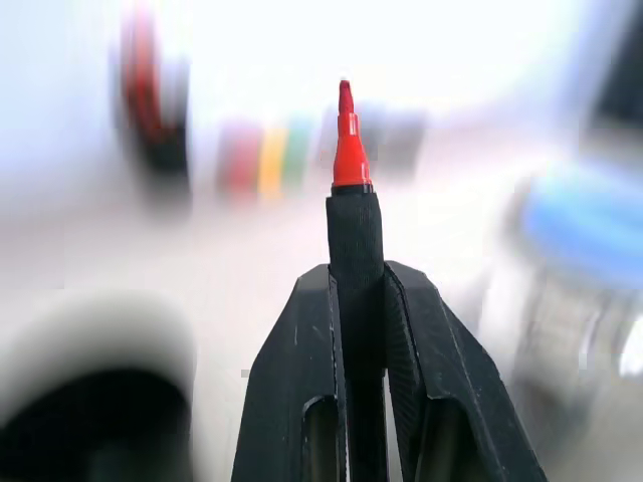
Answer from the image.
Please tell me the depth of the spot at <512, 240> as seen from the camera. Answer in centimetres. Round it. Its depth is about 45 cm.
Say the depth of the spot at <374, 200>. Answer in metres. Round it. About 0.09 m.
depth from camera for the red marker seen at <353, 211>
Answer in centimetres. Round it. 9 cm.
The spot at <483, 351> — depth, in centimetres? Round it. 7 cm from the camera.
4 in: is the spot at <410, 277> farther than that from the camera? No
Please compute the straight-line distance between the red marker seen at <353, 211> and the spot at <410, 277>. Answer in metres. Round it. My estimate is 0.02 m.
